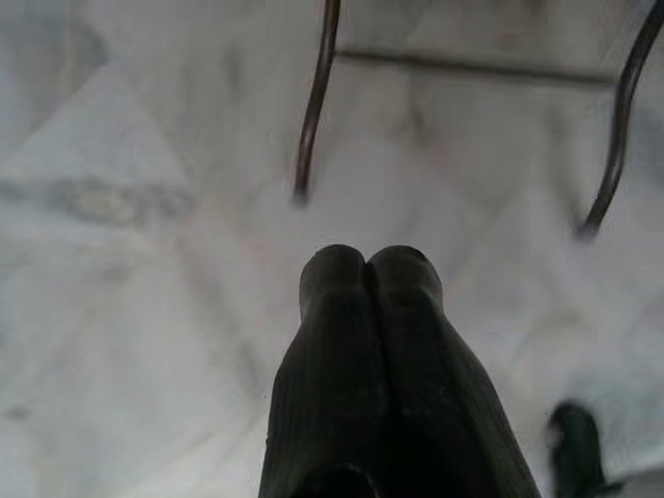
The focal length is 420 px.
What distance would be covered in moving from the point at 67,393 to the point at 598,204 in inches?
32.66

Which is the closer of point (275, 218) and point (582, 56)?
point (275, 218)

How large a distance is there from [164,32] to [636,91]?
862mm

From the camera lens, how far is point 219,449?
0.61 m

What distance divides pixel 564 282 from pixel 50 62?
3.245ft

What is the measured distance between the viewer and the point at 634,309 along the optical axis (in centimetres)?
62.3

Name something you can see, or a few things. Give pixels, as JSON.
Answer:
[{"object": "floor", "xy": [144, 311]}]

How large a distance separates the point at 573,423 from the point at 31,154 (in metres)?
0.97

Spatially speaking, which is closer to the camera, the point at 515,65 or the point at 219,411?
the point at 219,411

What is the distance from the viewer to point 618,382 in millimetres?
607

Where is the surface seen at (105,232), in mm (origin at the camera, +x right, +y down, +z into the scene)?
(-366, -26, 681)

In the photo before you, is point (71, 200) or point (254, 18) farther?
point (254, 18)

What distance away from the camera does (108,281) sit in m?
0.67

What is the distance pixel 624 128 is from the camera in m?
0.57

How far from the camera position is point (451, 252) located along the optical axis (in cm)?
65.1

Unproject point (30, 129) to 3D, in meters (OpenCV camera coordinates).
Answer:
(-0.546, -0.217, 0.765)

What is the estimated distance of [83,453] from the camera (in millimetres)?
622

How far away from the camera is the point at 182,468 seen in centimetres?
61.0
